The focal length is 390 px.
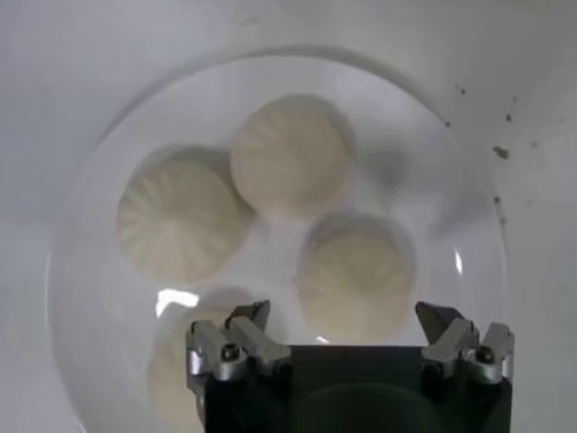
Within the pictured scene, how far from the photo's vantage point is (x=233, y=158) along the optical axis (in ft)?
0.880

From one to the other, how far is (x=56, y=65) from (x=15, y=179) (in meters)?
0.083

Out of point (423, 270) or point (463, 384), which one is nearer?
point (463, 384)

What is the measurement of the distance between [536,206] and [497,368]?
21.1cm

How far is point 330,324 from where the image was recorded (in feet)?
0.876

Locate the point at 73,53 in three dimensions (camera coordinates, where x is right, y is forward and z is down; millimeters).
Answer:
(-148, 281, -113)

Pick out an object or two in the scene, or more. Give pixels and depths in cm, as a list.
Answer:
- white plate (99, 177): 26.3 cm

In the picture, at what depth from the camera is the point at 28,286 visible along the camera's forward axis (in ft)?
0.905

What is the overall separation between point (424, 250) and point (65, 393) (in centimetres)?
26.7

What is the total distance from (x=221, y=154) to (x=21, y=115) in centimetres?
13.6

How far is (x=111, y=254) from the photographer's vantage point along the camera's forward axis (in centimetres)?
27.1

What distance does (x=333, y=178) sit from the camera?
271 mm

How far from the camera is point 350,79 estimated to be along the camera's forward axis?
27.0 centimetres

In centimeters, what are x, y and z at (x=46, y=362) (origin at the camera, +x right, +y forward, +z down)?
(-16.3, 27.6, 9.9)

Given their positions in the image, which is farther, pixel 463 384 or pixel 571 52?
pixel 571 52

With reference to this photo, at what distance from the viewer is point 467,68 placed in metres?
0.295

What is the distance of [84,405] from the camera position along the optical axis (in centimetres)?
26.8

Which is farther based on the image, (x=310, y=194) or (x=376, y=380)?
(x=310, y=194)
